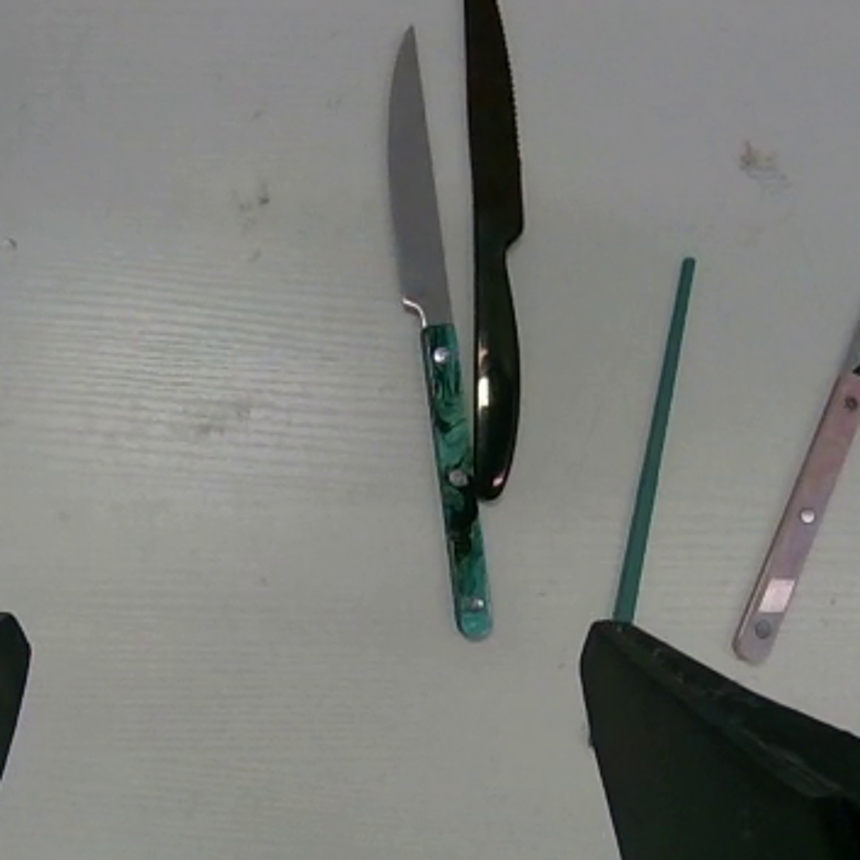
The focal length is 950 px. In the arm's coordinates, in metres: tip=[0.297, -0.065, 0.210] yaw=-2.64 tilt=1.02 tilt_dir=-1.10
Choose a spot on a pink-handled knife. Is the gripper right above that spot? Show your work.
Pink-handled knife: at (846, 406)
Going straight down, the gripper lands at: (291, 652)
Gap right in the picture ≈ 0.207 m
Gap up in the picture ≈ 0.093 m
Picture right, in the arm's axes = (cos(yaw), sin(yaw)) = (cos(-2.64), sin(-2.64)) = (-0.877, -0.481)
Picture up, in the arm's axes = (-sin(yaw), cos(yaw)) = (0.481, -0.877)
Move = gap right × picture right + gap up × picture up = 0.207 × (-0.877, -0.481) + 0.093 × (0.481, -0.877) = (-0.137, -0.181) m
Goal = tip + move = (0.297, -0.065) + (-0.137, -0.181) = (0.160, -0.246) m
Length of the move = √((-0.137)² + (-0.181)²) = 0.227 m
Lined up (within 0.02 m)? 0.227 ≥ 0.02, so no
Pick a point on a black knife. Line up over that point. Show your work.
Black knife: at (491, 224)
Going straight down, the gripper lands at: (291, 652)
Gap right in the picture ≈ 0.073 m
Gap up in the picture ≈ 0.160 m
Picture right, in the arm's axes = (cos(yaw), sin(yaw)) = (cos(-2.64), sin(-2.64)) = (-0.877, -0.481)
Picture up, in the arm's axes = (-sin(yaw), cos(yaw)) = (0.481, -0.877)
Move = gap right × picture right + gap up × picture up = 0.073 × (-0.877, -0.481) + 0.160 × (0.481, -0.877) = (0.013, -0.175) m
Goal = tip + move = (0.297, -0.065) + (0.013, -0.175) = (0.310, -0.240) m
Length of the move = √(0.013² + (-0.175)²) = 0.175 m
Already lined up (within 0.02 m)? 0.175 ≥ 0.02, so no
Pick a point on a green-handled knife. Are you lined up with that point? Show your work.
Green-handled knife: at (438, 346)
Going straight down, the gripper lands at: (291, 652)
Gap right in the picture ≈ 0.052 m
Gap up in the picture ≈ 0.112 m
Picture right, in the arm's axes = (cos(yaw), sin(yaw)) = (cos(-2.64), sin(-2.64)) = (-0.877, -0.481)
Picture up, in the arm's axes = (-sin(yaw), cos(yaw)) = (0.481, -0.877)
Move = gap right × picture right + gap up × picture up = 0.052 × (-0.877, -0.481) + 0.112 × (0.481, -0.877) = (0.008, -0.123) m
Goal = tip + move = (0.297, -0.065) + (0.008, -0.123) = (0.305, -0.188) m
Length of the move = √(0.008² + (-0.123)²) = 0.123 m
Lined up (within 0.02 m)? 0.123 ≥ 0.02, so no
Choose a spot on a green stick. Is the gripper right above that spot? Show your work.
Green stick: at (657, 443)
Going straight down, the gripper lands at: (291, 652)
Gap right in the picture ≈ 0.134 m
Gap up in the picture ≈ 0.078 m
Picture right, in the arm's axes = (cos(yaw), sin(yaw)) = (cos(-2.64), sin(-2.64)) = (-0.877, -0.481)
Picture up, in the arm's axes = (-sin(yaw), cos(yaw)) = (0.481, -0.877)
Move = gap right × picture right + gap up × picture up = 0.134 × (-0.877, -0.481) + 0.078 × (0.481, -0.877) = (-0.080, -0.133) m
Goal = tip + move = (0.297, -0.065) + (-0.080, -0.133) = (0.217, -0.198) m
Length of the move = √((-0.080)² + (-0.133)²) = 0.155 m
Lined up (within 0.02 m)? 0.155 ≥ 0.02, so no
